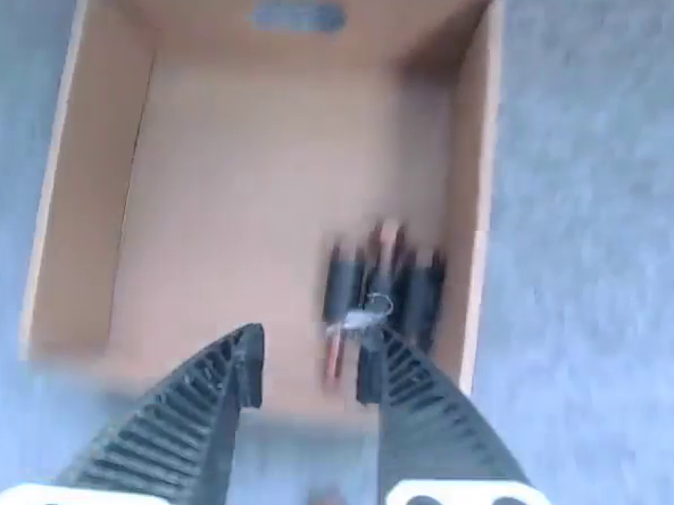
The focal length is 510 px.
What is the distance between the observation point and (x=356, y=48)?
281 millimetres

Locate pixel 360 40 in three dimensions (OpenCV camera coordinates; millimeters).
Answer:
(13, -114, 276)

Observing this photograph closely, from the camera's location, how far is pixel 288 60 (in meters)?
0.287

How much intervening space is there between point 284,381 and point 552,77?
21.4cm

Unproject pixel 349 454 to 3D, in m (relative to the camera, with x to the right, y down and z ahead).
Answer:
(0.006, 0.103, 0.268)

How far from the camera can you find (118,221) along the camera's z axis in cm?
27.7

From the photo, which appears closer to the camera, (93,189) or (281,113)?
(93,189)

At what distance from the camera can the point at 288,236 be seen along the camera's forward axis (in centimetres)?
27.9

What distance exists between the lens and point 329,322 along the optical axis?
0.270 metres

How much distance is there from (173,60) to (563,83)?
21.5 centimetres

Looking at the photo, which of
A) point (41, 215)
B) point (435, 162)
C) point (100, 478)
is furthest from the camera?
point (435, 162)

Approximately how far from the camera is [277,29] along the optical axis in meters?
0.274

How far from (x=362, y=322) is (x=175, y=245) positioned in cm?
11.1

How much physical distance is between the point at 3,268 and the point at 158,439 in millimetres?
258

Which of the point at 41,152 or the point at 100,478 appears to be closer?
the point at 100,478

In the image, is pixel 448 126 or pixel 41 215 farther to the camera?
pixel 448 126

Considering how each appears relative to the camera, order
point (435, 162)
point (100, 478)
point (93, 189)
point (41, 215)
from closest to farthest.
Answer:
point (100, 478) < point (41, 215) < point (93, 189) < point (435, 162)

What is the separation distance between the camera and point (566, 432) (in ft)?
0.860

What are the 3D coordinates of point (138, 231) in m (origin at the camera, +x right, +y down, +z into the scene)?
(-0.111, -0.012, 0.284)

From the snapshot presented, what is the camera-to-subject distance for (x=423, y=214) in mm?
275

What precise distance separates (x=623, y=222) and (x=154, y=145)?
0.254 metres

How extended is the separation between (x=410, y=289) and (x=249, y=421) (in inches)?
4.32

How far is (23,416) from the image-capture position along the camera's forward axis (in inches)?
11.07
